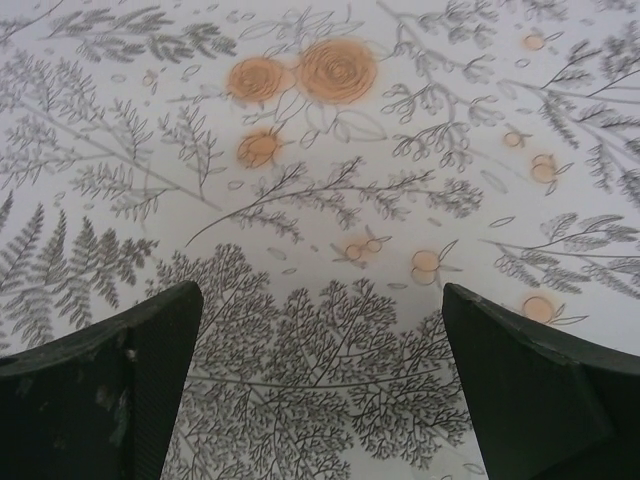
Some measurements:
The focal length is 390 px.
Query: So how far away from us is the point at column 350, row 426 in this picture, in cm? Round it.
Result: 15 centimeters
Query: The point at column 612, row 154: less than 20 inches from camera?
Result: yes
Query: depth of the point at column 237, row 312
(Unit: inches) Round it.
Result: 7 inches
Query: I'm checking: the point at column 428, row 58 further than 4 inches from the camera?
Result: yes
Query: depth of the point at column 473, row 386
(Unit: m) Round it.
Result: 0.12 meters
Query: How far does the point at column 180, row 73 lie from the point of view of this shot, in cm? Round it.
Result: 20 centimeters
